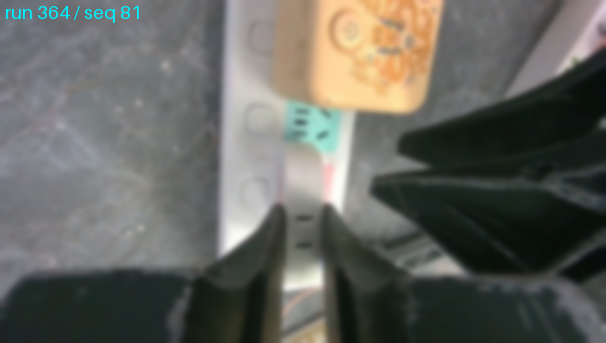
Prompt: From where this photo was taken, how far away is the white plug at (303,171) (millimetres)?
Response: 133

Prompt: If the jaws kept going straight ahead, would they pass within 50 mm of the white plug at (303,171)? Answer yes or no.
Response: yes

